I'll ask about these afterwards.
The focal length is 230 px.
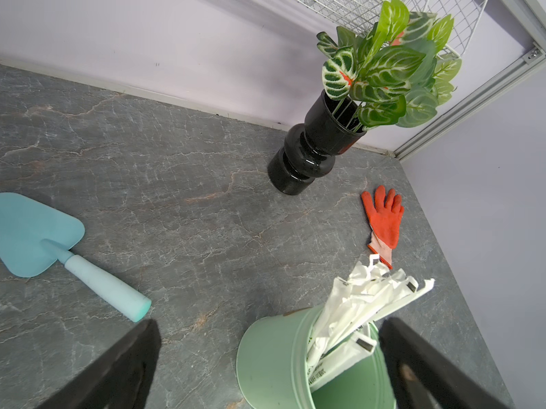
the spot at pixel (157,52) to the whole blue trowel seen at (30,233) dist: 31.3cm.
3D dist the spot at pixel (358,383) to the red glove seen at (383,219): 40.5cm.
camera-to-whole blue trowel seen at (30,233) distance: 25.0cm.
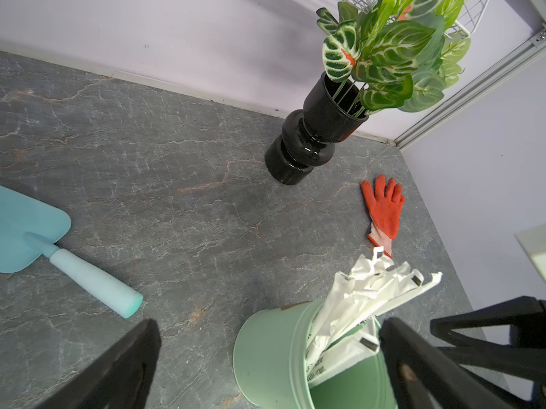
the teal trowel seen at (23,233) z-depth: 23.6cm.
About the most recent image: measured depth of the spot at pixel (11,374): 20.2cm.
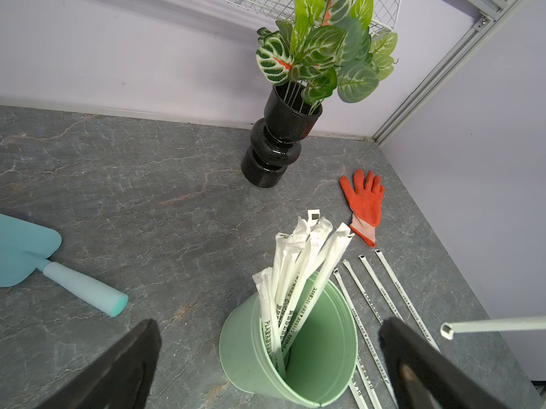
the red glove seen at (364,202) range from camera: 58.2cm.
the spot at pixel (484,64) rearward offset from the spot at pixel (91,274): 30.9cm.
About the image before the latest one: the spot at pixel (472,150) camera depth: 65.1cm.
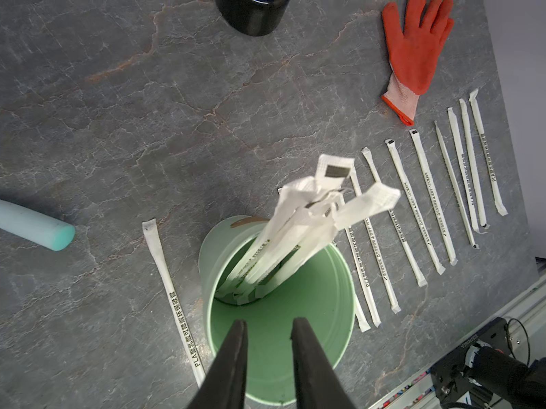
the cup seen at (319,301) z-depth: 20.0cm.
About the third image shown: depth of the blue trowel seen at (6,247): 26.6cm.
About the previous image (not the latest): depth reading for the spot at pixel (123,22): 35.7cm.
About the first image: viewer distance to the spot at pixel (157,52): 38.2cm.
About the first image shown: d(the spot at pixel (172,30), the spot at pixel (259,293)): 41.5cm.
